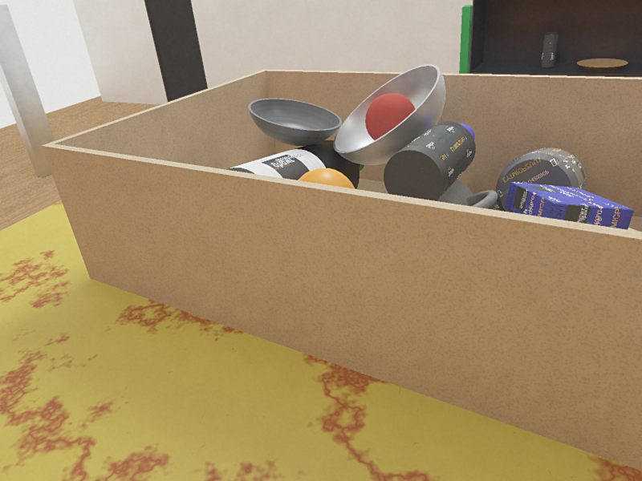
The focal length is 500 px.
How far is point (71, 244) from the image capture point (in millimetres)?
707

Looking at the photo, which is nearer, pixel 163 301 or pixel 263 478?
pixel 263 478

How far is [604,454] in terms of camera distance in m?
0.344

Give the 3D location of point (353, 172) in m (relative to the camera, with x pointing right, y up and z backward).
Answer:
(0.042, 0.088, -0.649)

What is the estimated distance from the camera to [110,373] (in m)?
0.465

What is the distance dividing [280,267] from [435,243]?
145 millimetres

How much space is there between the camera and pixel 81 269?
64.0 cm

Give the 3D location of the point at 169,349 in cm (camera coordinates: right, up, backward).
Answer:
(-14.6, -10.6, -48.7)

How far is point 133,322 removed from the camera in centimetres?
53.1

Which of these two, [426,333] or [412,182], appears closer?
[426,333]

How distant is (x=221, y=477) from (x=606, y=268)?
28.8cm

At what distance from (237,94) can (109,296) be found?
0.366 metres

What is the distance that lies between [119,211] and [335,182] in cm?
22.4

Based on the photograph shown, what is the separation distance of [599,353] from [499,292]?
69mm

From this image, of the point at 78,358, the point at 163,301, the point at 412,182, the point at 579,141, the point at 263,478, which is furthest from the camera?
the point at 579,141

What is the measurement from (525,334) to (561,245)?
72 mm

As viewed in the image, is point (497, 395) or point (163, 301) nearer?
point (497, 395)

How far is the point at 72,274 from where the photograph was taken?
0.632 metres

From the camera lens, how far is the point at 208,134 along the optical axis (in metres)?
0.735

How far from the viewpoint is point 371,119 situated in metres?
0.601

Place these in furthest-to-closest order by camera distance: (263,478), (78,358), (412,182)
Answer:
(78,358) → (412,182) → (263,478)

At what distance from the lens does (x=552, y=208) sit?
0.425 metres

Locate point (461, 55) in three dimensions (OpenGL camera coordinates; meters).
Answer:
(0.631, 0.834, -2.265)
